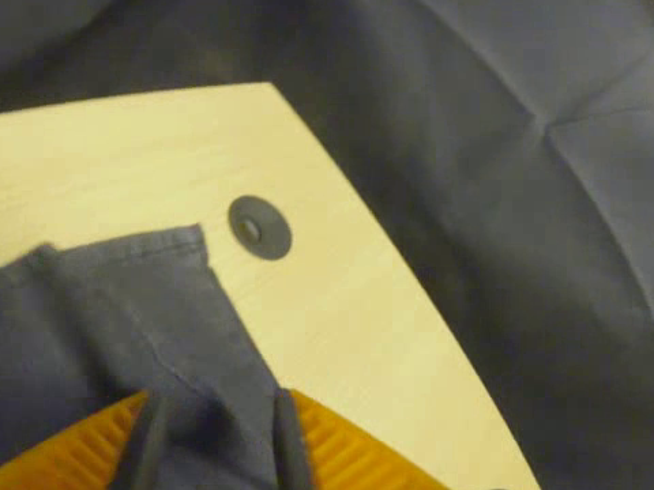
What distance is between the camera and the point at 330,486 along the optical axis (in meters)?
0.078

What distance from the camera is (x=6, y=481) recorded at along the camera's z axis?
0.057m

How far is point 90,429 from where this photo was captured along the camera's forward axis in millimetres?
89

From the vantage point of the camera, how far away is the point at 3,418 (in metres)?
0.118

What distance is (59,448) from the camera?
7.6 centimetres

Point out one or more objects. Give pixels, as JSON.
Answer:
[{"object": "small round black grommet", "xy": [260, 226]}]
